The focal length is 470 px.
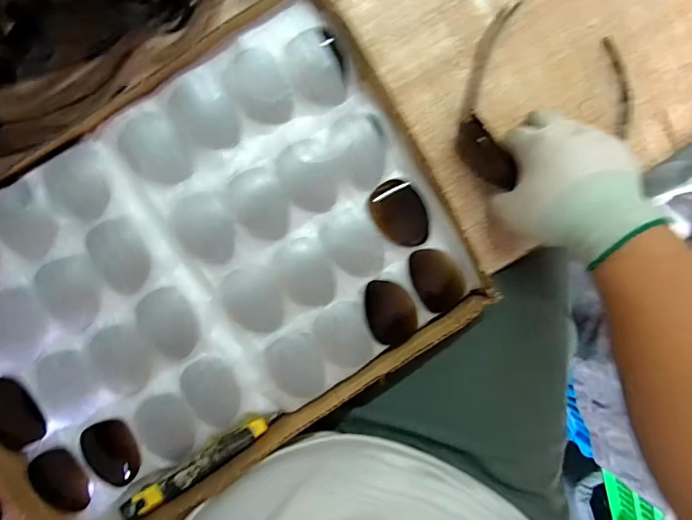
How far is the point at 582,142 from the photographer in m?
0.39

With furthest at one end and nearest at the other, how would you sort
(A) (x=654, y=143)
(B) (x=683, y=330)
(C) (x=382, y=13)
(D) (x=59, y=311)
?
(A) (x=654, y=143) > (C) (x=382, y=13) > (D) (x=59, y=311) > (B) (x=683, y=330)

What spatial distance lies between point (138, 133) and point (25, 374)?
0.22 m

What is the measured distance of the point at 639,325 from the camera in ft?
1.14

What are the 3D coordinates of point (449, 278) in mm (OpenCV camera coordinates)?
(94, 19, 451)

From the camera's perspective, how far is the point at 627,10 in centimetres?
47.3

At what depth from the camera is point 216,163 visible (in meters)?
0.39

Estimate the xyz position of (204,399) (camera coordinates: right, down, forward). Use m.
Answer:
(-0.125, 0.122, 0.396)

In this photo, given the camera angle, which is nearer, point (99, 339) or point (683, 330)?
point (683, 330)

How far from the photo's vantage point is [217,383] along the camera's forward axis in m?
0.40

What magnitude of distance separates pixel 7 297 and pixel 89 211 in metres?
0.10

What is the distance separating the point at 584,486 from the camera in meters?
0.96

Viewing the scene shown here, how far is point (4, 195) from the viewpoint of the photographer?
354 mm

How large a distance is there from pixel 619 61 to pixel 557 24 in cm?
6.6

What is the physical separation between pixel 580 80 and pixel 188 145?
362mm

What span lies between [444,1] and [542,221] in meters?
0.21

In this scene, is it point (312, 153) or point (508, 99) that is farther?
point (508, 99)

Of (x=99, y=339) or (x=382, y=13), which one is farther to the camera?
(x=382, y=13)

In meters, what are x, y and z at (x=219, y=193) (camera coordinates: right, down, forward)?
(-0.106, -0.054, 0.386)

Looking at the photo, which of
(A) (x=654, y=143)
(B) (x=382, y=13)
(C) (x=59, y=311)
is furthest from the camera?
(A) (x=654, y=143)

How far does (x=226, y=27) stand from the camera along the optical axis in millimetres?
374

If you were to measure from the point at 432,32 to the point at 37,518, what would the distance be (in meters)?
0.54

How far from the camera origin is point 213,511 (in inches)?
14.33
